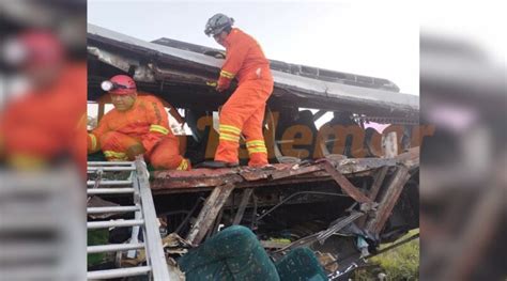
1. how long the ladder rung at pixel column 114, row 223 is?
[A] 6 centimetres
[B] 12 centimetres
[C] 21 centimetres
[D] 39 centimetres
[D] 39 centimetres
